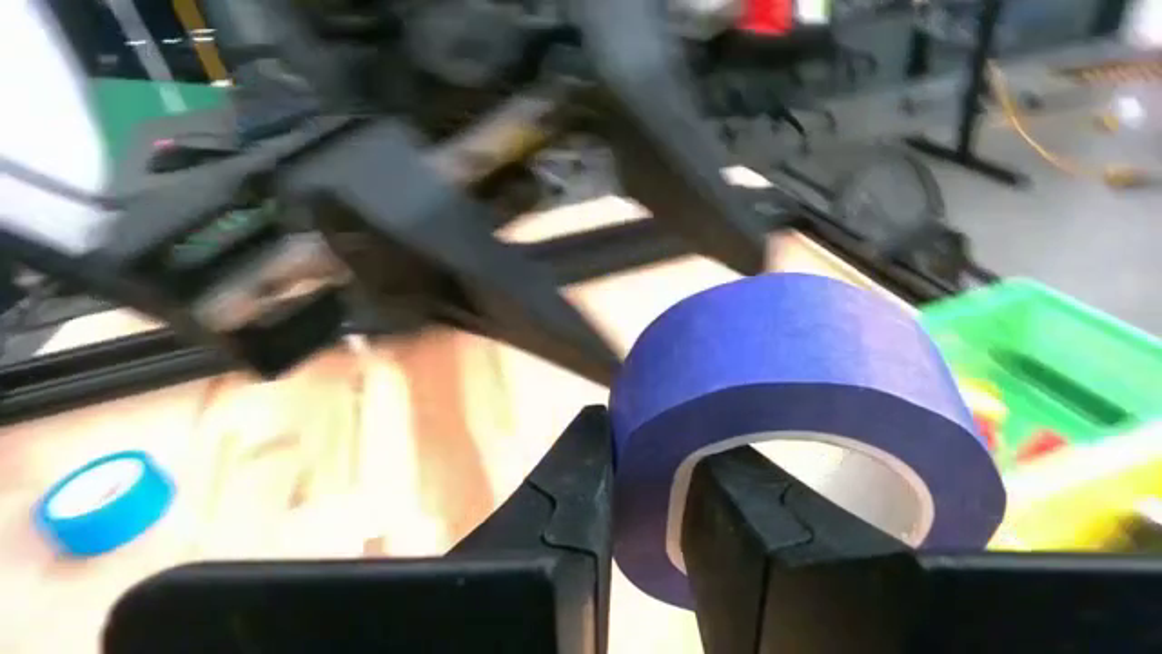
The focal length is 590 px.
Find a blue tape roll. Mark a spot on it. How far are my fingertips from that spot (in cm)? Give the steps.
Where the fingertips would meet: pixel (649, 427), depth ≈ 10.9 cm
Blue tape roll: pixel (785, 356), depth ≈ 7.4 cm
Ahead = object depth - fingertip depth = 7.4 - 10.9 = -3.5 cm
Right of the fingertips ≈ 1.4 cm
Down from the fingertips ≈ -1.5 cm
Distance = √(ahead² + right² + down²) = √((-3.5)² + 1.4² + (-1.5)²) = 4.1 cm
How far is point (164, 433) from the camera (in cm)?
42.7
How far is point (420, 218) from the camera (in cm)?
12.5
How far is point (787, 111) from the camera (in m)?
3.60
